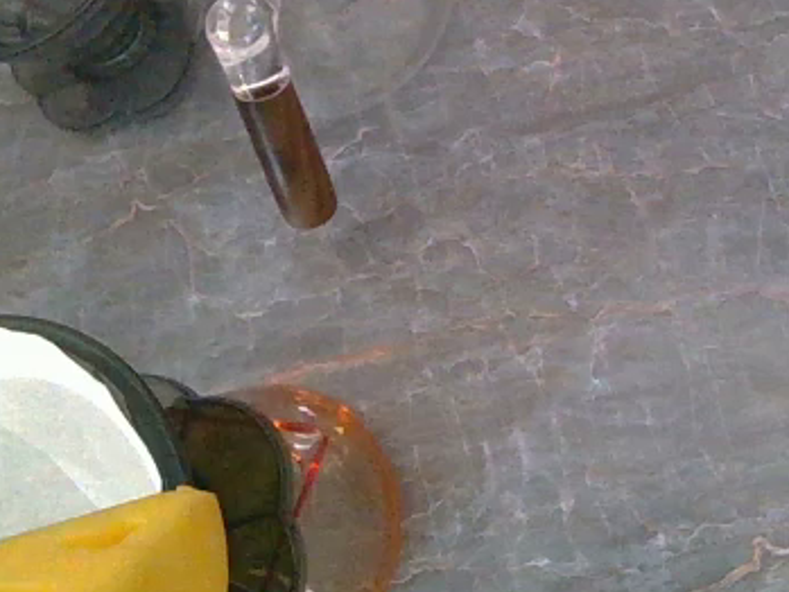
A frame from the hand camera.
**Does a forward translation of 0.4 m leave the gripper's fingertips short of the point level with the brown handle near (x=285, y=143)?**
no

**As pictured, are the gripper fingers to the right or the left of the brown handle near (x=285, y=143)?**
right

